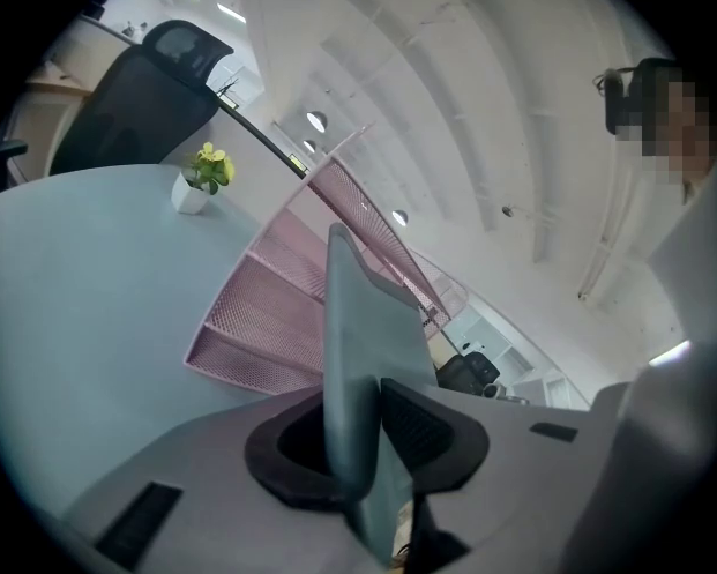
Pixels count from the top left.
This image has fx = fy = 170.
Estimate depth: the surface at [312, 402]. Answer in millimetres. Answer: About 74 millimetres from the camera.
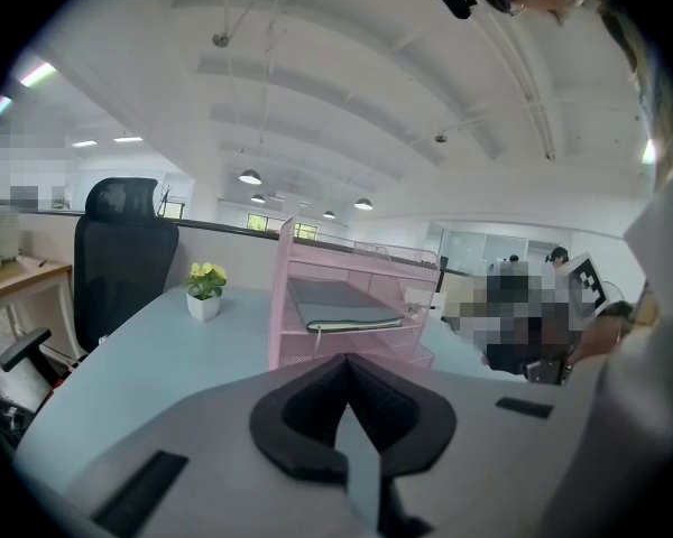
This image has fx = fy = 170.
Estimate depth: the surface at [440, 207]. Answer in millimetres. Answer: About 3375 millimetres from the camera.
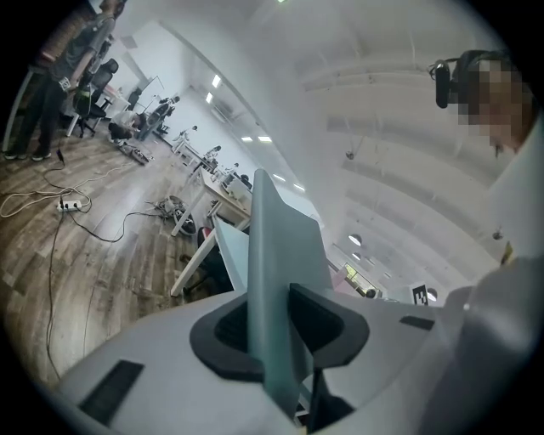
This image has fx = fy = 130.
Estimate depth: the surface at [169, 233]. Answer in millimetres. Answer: About 1258 millimetres from the camera.
